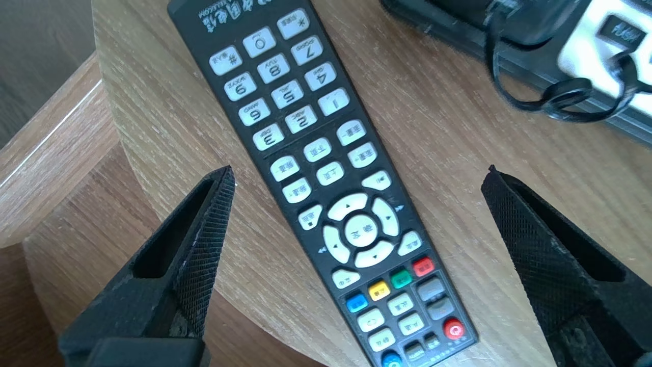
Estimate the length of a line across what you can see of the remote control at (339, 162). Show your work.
True size ≈ 4.8 cm
Opposite edges: (276, 198), (380, 139)
Size in pixels = sqrt((380 - 276)^2 + (198 - 139)^2) = 120 px
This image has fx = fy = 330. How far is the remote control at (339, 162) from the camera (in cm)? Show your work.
Depth = focal length * true size / size in pixels = 330 * 4.8 / 120 = 13.2 cm
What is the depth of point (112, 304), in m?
0.061
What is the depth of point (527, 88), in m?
0.136
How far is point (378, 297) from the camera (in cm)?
14.0
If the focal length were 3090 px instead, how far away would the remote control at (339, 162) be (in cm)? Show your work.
Depth = focal length * true size / size in pixels = 3090 * 4.8 / 120 = 123.6 cm
